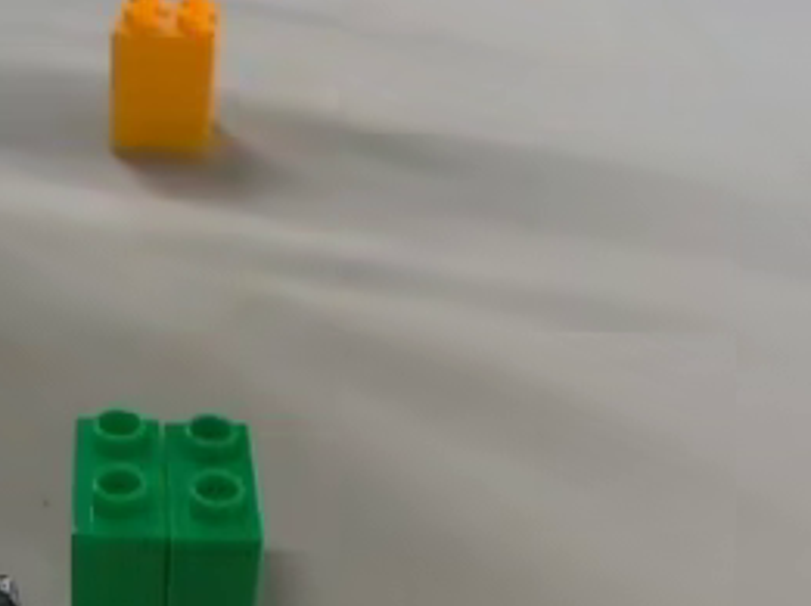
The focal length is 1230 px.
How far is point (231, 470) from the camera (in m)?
0.21
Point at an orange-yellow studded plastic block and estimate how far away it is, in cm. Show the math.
Location: (163, 45)
Endpoints: (113, 71), (212, 71)
Span in the image = 212 - 113 = 99 px
True span ≈ 2.9 cm
Depth = focal length × true span / span in the image = 1230 × 2.9 / 99 = 36.0 cm
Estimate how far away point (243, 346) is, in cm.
30.0
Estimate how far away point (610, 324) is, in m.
0.33
